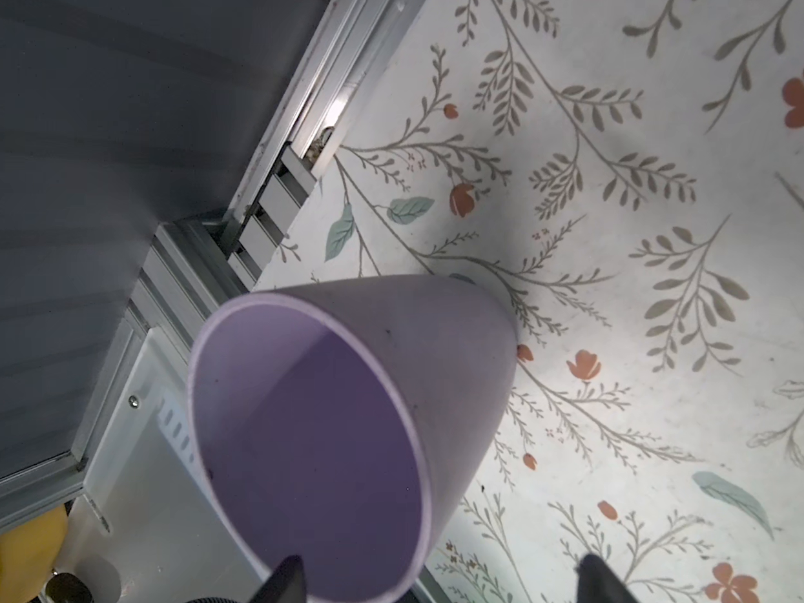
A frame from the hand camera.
Forward gap along the gripper's axis between gripper tips and the lavender tumbler?
Answer: 0.4 in
Which way, up or down in its own camera frame, should the end effector shift to point directly at the lavender tumbler?
A. down
B. up
Answer: B.
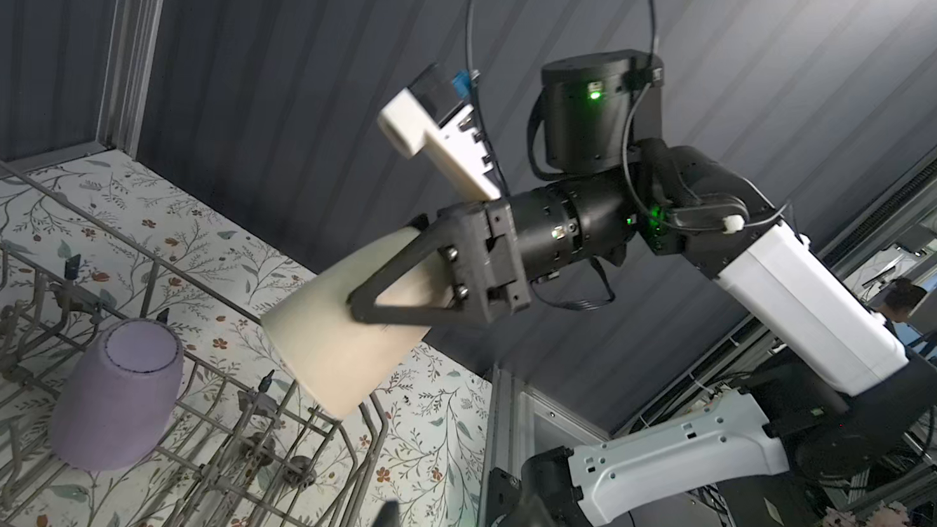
Forward gap along the gripper's axis between gripper tips and the lavender tumbler?
A. 3.4 in
B. 6.8 in
Answer: B.
